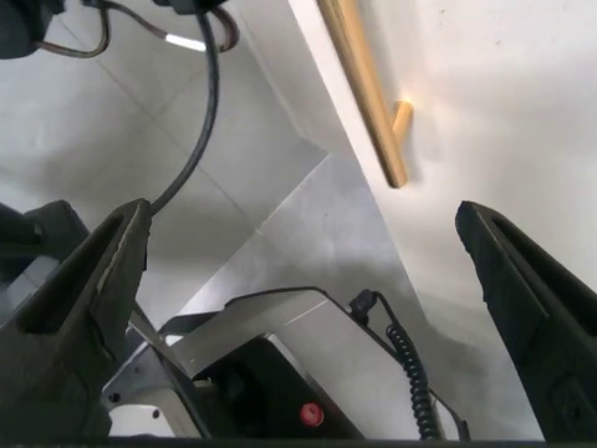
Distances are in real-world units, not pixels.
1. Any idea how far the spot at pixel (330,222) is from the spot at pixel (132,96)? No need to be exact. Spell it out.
forty-eight centimetres
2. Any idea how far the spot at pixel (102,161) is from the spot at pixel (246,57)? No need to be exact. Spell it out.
thirty centimetres
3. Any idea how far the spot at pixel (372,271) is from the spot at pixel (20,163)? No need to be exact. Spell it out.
sixty-four centimetres
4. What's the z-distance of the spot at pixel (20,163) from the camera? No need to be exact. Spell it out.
fifty-eight centimetres
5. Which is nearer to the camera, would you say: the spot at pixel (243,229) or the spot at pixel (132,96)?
the spot at pixel (132,96)
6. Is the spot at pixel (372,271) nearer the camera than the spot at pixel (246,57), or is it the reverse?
the spot at pixel (246,57)
